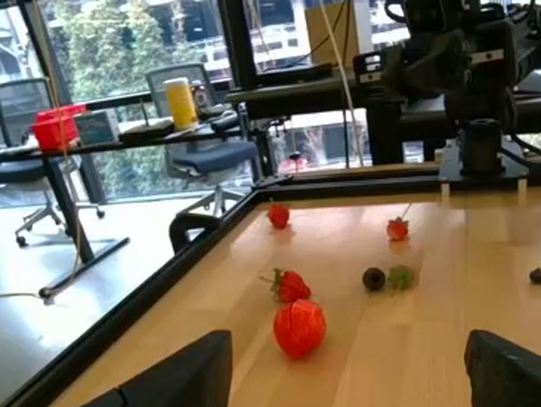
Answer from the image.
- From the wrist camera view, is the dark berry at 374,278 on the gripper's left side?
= No.
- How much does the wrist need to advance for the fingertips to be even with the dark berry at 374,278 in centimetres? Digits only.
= 37.1
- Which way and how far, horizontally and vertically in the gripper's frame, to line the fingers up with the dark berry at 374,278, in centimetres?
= right by 5.7, then down by 12.2
